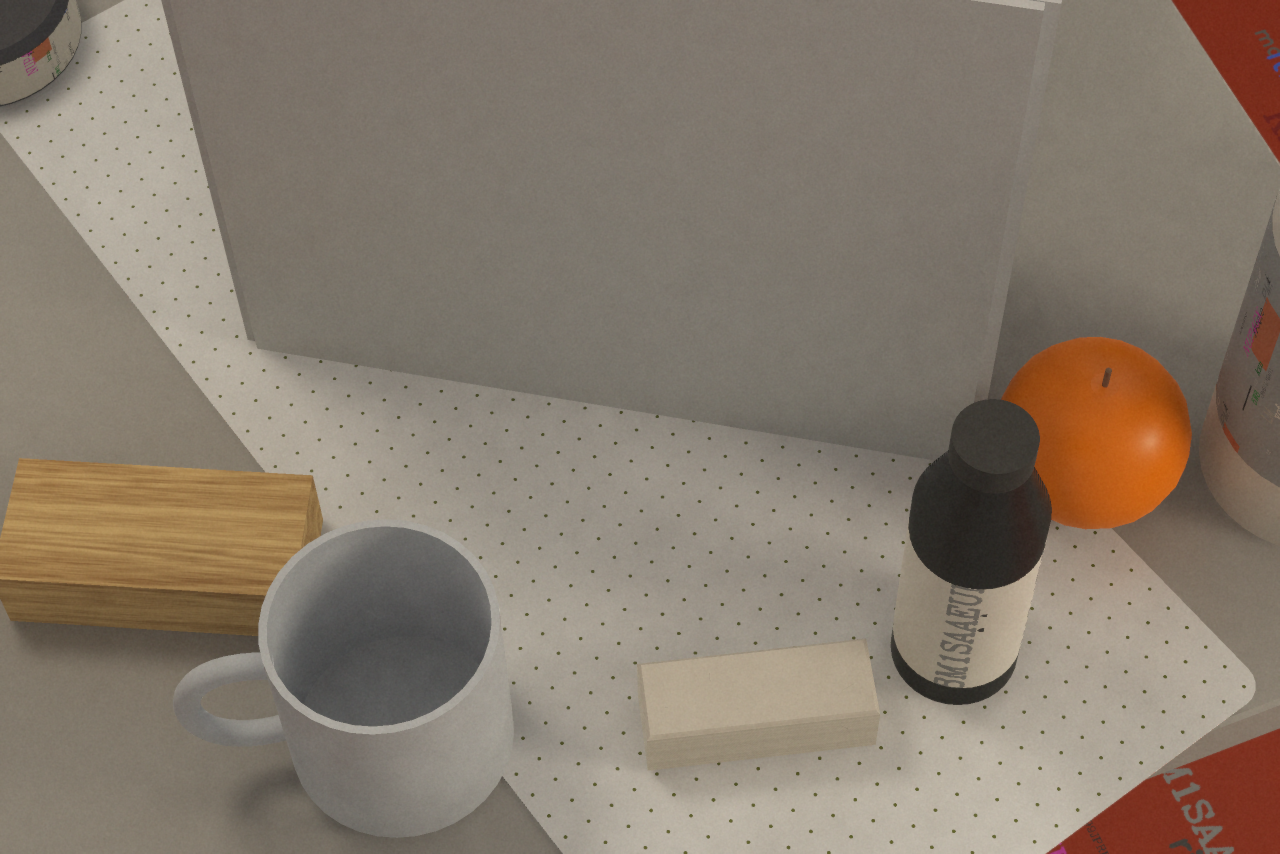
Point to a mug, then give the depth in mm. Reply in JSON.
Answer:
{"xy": [376, 663], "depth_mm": 1008}

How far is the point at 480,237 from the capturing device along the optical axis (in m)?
0.989

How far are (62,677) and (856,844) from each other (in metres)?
0.316

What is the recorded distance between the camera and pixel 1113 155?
1.141m

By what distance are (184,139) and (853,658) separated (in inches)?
15.60

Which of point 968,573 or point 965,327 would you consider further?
point 965,327

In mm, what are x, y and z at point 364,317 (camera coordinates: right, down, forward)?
(-112, -45, 1054)

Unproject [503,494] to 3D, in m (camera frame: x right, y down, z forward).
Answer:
(-0.056, 0.027, 1.052)

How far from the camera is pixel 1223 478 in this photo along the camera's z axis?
1.033m

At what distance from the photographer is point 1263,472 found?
39.52 inches

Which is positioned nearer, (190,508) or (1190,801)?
(190,508)

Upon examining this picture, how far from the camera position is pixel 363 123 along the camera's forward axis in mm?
943

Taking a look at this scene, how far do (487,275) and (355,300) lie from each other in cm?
6.6

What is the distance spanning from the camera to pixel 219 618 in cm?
100.9

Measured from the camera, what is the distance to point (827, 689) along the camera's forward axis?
97.1 cm

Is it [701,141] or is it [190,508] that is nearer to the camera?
[701,141]

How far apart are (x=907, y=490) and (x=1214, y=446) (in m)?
0.123

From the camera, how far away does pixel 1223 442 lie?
3.351ft
